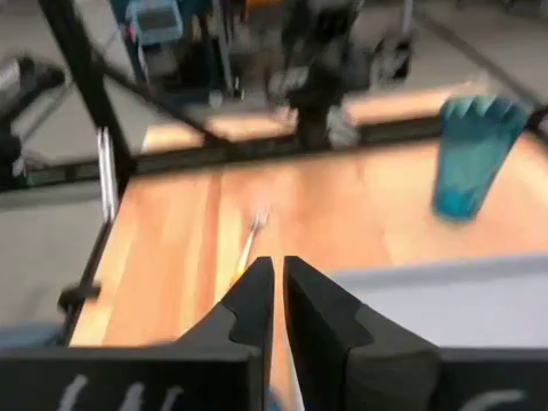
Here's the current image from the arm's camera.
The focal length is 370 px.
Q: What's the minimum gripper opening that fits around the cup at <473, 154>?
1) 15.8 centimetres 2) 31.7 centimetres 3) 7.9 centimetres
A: 3)
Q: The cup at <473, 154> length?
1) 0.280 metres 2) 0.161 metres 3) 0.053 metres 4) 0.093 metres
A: 2)
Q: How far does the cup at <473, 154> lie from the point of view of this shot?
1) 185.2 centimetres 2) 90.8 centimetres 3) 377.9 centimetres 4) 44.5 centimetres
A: 4)
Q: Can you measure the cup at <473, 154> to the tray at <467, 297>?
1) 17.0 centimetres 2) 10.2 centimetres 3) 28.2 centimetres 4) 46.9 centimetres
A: 1)
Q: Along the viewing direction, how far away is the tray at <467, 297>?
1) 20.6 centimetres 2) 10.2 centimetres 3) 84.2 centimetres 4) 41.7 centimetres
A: 4)
